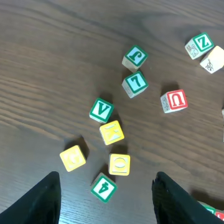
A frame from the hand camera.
1. Checking: how far is the spot at pixel [58, 130] from my camera right now?
Depth: 33.1 cm.
2. Distance of the green cube at [104, 187] from the lens?
Close to 29.4 cm.
3. Estimate the true distance between the green cube at [104, 187] and the red cube at [175, 101].
Estimated: 17.4 cm.
4. From the spot at pixel [97, 211], how far is the spot at pixel [21, 142]?
Roughly 16.4 cm.
5. depth of the red cube at [175, 101]
The red cube at [175, 101] sits about 32.8 cm away.
6. Depth of the spot at pixel [201, 210] from the viewer?
It's roughly 6.2 cm from the lens.
7. How far is the spot at pixel [97, 211] from me, looking through this camera?
It's 31.5 cm away.
8. the spot at pixel [21, 142] vs the spot at pixel [201, 60], which is further away
It would be the spot at pixel [201, 60].
